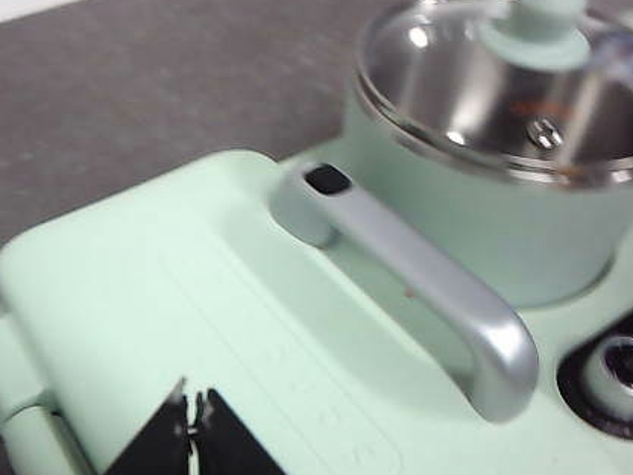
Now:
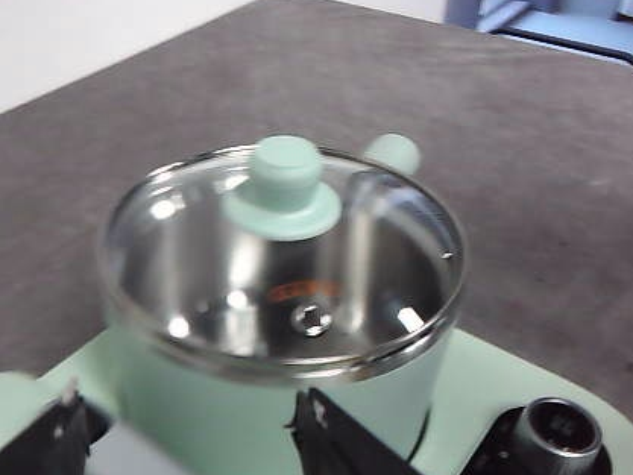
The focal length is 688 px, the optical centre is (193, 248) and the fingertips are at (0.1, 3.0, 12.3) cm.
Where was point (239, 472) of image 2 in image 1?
[456, 245]
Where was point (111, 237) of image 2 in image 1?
[369, 46]
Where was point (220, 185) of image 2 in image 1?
[472, 23]
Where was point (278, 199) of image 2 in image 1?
[535, 31]
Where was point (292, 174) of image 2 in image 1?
[557, 9]
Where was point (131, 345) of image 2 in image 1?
[369, 139]
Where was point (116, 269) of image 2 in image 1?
[370, 72]
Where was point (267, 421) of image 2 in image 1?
[485, 211]
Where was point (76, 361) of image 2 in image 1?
[303, 158]
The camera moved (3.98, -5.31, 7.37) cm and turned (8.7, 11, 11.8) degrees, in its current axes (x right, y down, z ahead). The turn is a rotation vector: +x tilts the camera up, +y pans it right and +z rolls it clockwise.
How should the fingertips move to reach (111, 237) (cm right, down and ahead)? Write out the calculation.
Same point in image 1: (369, 46)
Lens distortion: small
With the camera's turn undone = (369, 46) rotated by (-8.7, -11, -11.8) degrees = (199, 142)
Disparity in y = 142 − 237 = -95 px
Pixels from centre = 142 − 248 = -106 px
Depth = (focal length × move down − pixels from centre × move ahead) ÷ disparity = (688 × (-5.31) − (-106) × 7.37) ÷ (-95) = (-3653.28 − (-781.22)) ÷ (-95) = -2872.06 ÷ (-95) = 30.2 cm
Right of the camera = (x − centre x) × depth ÷ focal length = (111 − 193) × 30.2 ÷ 688 = -3.6 cm
Down from the camera = (y − centre y) × depth ÷ focal length = (237 − 248) × 30.2 ÷ 688 = -0.5 cm
Offset = (right, down, depth) − fingertips = (-3.6, -0.5, 30.2) − (0.1, 3.0, 12.3) = (-3.7, -3.5, 17.9) cm
Between the fingers? no
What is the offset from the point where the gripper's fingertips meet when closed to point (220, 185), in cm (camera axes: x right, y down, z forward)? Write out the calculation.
Same point in image 1: (472, 23)
Lens distortion: small
With the camera's turn undone = (472, 23) rotated by (-8.7, -11, -11.8) degrees = (284, 107)
Disparity in y = 107 − 185 = -78 px
Pixels from centre = 107 − 248 = -141 px
Depth = (focal length × move down − pixels from centre × move ahead) ÷ disparity = (688 × (-5.31) − (-141) × 7.37) ÷ (-78) = (-3653.28 − (-1039.17)) ÷ (-78) = -2614.11 ÷ (-78) = 33.5 cm
Right of the camera = (x − centre x) × depth ÷ focal length = (220 − 193) × 33.5 ÷ 688 = 1.3 cm
Down from the camera = (y − centre y) × depth ÷ focal length = (185 − 248) × 33.5 ÷ 688 = -3.1 cm
Offset = (right, down, depth) − fingertips = (1.3, -3.1, 33.5) − (0.1, 3.0, 12.3) = (1.2, -6.1, 21.2) cm
Between the fingers? no
